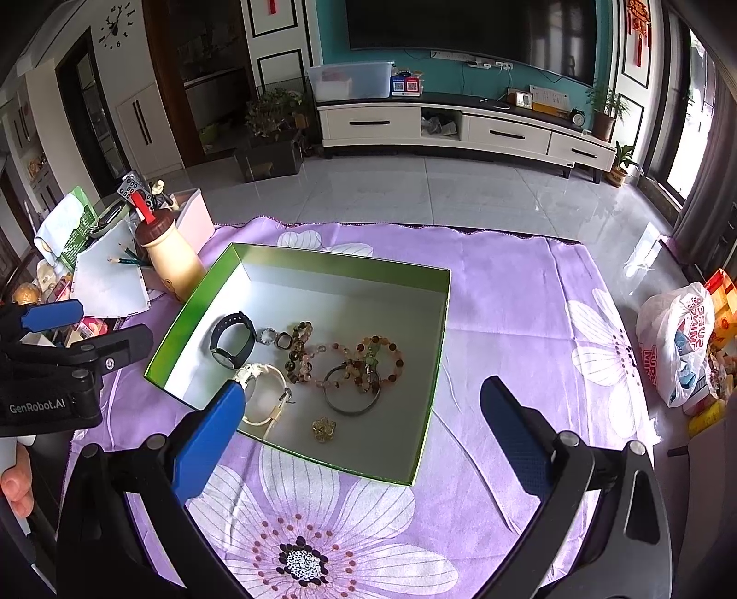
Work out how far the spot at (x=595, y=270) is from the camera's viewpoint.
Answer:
14.2 in from the camera.
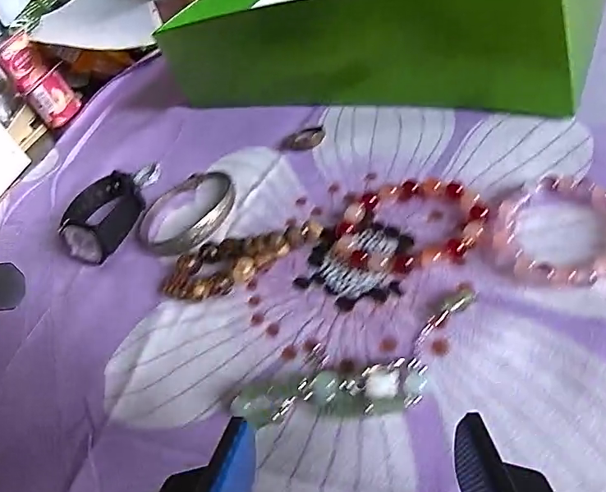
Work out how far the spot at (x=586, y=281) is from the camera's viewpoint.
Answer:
6.1 in from the camera.
